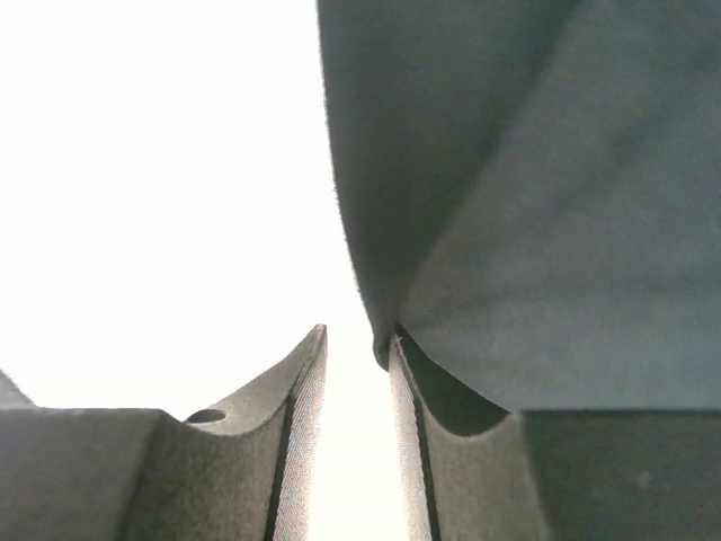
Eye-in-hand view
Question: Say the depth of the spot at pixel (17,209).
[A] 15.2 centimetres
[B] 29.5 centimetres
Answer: A

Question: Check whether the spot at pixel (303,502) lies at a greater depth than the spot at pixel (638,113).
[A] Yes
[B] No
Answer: B

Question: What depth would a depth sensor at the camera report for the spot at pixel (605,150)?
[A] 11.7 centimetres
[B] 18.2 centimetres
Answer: A

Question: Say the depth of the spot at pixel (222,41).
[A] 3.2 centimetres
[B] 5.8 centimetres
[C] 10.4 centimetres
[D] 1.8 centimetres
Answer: C

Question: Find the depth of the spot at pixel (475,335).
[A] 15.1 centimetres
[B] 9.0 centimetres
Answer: A

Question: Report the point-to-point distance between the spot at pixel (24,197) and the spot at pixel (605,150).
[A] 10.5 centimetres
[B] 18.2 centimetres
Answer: B

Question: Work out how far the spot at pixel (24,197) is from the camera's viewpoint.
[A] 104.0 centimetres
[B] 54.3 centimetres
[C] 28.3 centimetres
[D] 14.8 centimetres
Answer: D

